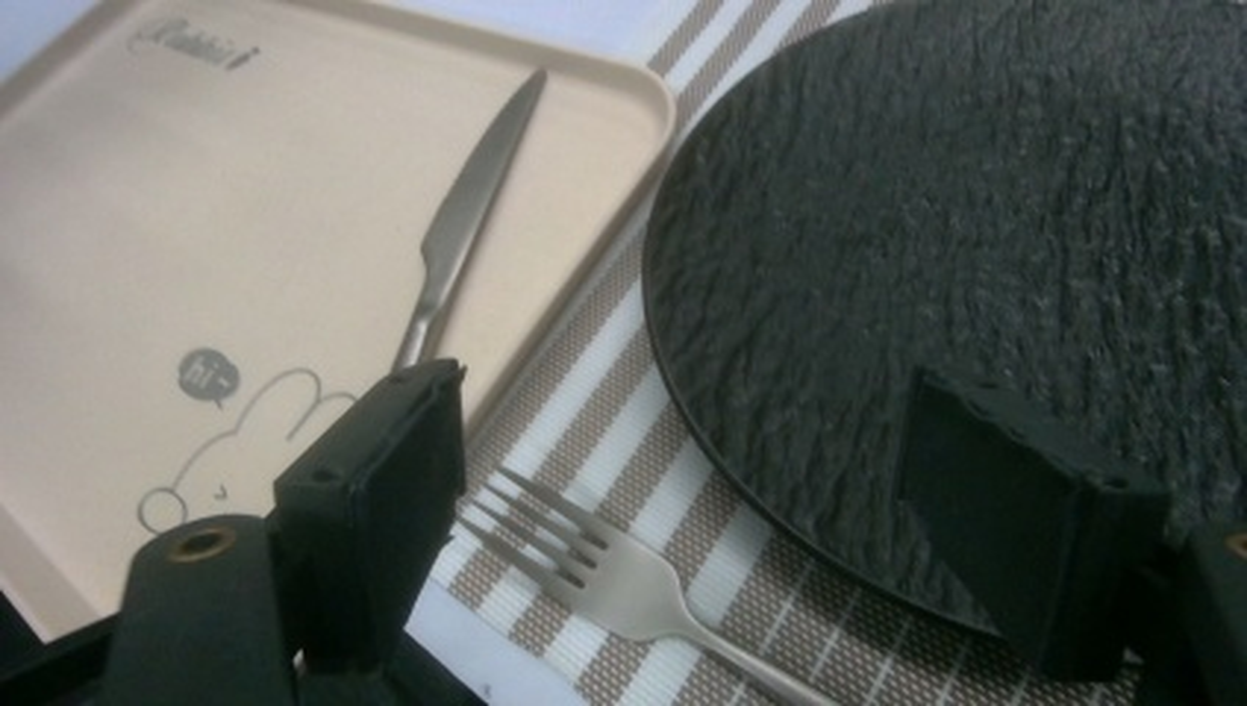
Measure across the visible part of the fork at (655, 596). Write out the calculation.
Physical span ~ 2.1 cm
Opposite edges: (630, 640), (672, 569)
Apparent span = sqrt((672 - 630)**2 + (640 - 569)**2) = 82 px
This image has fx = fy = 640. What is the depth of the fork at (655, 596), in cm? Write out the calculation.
Depth = focal length * physical span / apparent span = 640 * 2.1 / 82 = 16.4 cm
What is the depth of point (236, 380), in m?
0.232
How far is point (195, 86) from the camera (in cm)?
32.5
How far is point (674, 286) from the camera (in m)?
0.187
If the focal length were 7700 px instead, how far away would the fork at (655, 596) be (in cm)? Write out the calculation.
Depth = focal length * physical span / apparent span = 7700 * 2.1 / 82 = 197.2 cm
